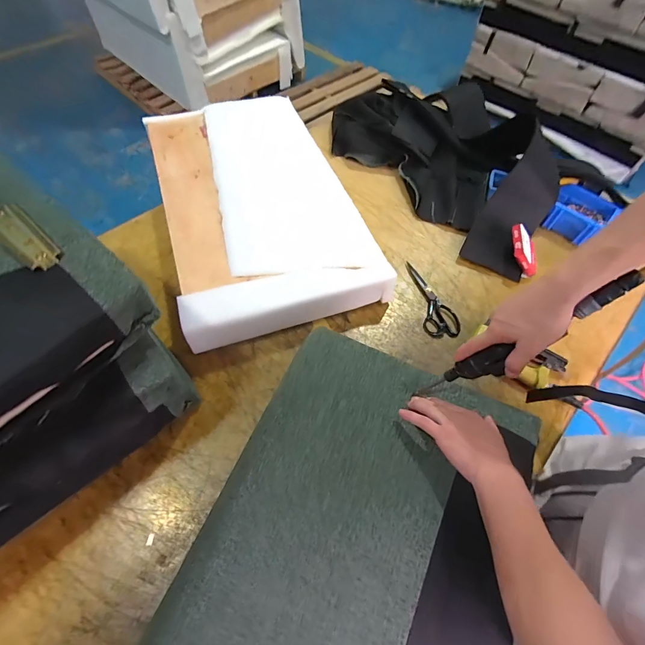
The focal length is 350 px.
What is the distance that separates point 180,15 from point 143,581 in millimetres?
2524

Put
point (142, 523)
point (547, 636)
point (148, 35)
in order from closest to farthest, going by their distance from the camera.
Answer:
point (547, 636)
point (142, 523)
point (148, 35)

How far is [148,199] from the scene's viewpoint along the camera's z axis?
6.798 ft

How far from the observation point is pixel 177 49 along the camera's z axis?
6.378ft

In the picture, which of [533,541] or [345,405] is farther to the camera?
[345,405]

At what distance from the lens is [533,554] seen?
365mm

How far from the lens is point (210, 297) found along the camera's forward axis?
0.687 m

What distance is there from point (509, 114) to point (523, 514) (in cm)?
265.0

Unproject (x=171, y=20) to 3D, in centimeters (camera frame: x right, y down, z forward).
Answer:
(-81.4, -163.0, 188.5)

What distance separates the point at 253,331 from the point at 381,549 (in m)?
0.452

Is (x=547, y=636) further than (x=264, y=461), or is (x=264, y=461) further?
(x=264, y=461)

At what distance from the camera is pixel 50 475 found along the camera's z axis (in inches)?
18.62

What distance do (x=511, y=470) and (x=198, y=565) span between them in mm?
426

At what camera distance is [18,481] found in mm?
453

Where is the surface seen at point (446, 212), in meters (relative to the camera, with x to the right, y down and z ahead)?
(0.347, -0.310, 0.978)

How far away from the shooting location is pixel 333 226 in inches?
31.73

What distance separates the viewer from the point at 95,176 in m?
2.071

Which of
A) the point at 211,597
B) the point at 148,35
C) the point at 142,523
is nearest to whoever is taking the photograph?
the point at 211,597

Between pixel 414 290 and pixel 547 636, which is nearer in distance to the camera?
pixel 547 636

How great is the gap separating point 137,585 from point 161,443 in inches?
8.33

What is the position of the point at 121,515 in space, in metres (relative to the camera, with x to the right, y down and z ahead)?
(-0.336, 0.322, 0.583)

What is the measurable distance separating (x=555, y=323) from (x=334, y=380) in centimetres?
33.3

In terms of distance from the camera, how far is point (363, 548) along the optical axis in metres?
0.479
